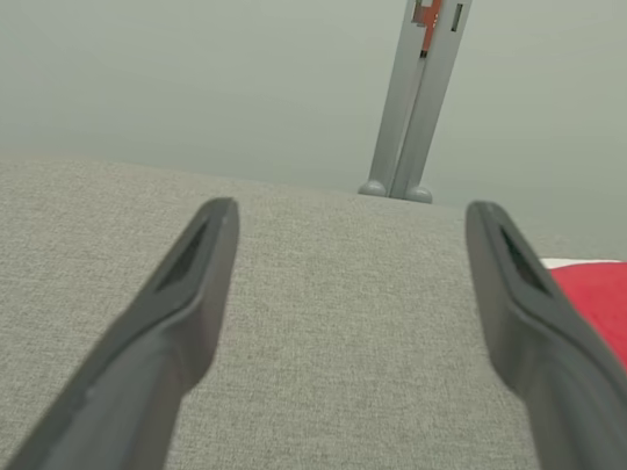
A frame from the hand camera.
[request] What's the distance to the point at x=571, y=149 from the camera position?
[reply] 795 mm
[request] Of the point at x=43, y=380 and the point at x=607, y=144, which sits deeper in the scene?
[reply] the point at x=607, y=144
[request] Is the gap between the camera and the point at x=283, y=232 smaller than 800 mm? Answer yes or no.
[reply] yes
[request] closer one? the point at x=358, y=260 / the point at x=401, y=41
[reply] the point at x=358, y=260
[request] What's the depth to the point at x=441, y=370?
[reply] 301 mm
